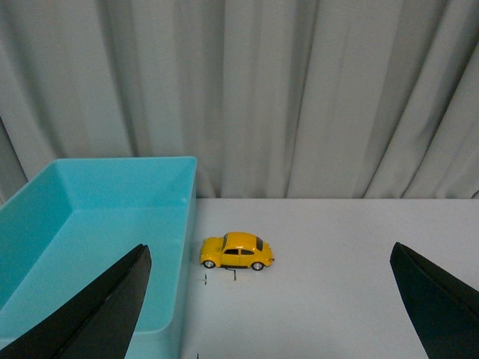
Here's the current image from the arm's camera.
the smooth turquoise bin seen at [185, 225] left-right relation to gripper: left
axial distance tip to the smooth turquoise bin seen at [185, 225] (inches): 8.1
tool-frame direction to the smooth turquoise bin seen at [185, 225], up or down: down
